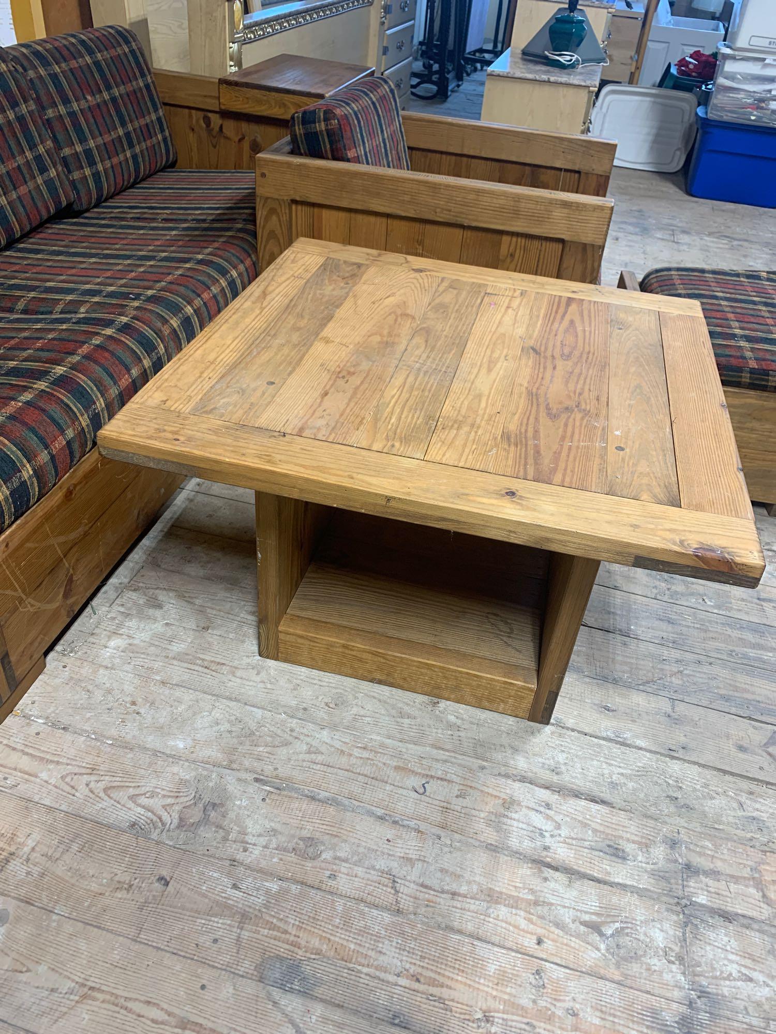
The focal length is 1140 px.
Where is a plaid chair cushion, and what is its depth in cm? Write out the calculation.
Location: (98, 108)
Edges: (65, 36), (131, 183)
Span in pixels = sqrt((131 - 65)^2 + (183 - 36)^2) = 161 px
Real span: about 42.0 cm
Distance = focal length * real span / span in pixels = 1140 * 42.0 / 161 = 297.4 cm
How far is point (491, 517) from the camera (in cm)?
183.3
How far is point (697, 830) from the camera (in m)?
2.112
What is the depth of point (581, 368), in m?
2.155
